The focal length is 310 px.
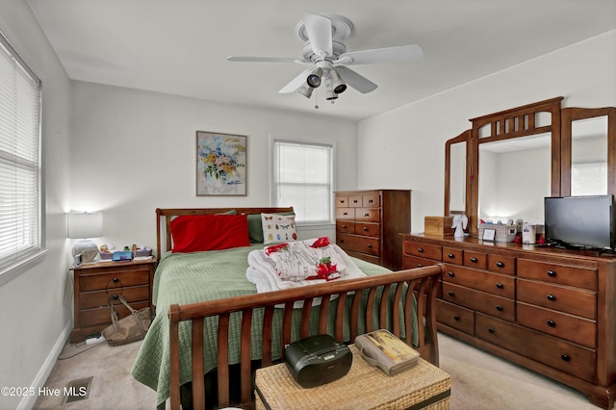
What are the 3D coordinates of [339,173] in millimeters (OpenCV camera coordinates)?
(489, -489, 4805)

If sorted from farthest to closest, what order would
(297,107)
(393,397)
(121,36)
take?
(297,107) → (121,36) → (393,397)

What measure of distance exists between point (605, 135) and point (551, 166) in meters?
0.40

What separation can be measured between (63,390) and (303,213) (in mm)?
3157

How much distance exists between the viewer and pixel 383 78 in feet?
10.3

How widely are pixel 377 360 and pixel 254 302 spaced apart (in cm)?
62

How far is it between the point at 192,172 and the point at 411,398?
11.0 ft

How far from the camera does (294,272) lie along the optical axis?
77.1 inches

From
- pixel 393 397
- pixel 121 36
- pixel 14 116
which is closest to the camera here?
pixel 393 397

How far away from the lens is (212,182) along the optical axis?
388cm

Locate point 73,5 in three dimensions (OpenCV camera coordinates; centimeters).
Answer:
(-153, -131, 201)

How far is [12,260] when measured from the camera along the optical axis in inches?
68.6

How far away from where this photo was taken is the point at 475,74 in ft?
10.0

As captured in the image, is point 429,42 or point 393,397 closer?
point 393,397

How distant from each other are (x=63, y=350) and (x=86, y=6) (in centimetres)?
273

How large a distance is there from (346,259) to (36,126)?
2432mm

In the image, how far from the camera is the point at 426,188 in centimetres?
380

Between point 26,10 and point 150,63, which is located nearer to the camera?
point 26,10

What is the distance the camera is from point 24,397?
5.98 ft

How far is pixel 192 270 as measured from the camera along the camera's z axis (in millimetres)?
2338

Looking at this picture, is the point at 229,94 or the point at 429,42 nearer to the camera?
the point at 429,42

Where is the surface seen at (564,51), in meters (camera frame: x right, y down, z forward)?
(2.11, -1.26, 2.53)

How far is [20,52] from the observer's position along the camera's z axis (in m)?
1.84
